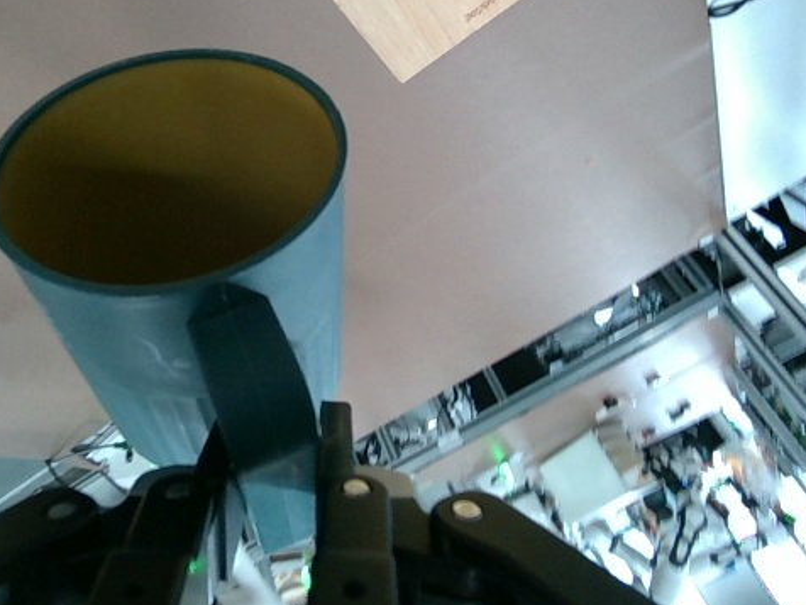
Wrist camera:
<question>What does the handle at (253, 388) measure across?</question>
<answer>1.8 centimetres</answer>
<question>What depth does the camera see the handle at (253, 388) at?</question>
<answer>12.1 centimetres</answer>
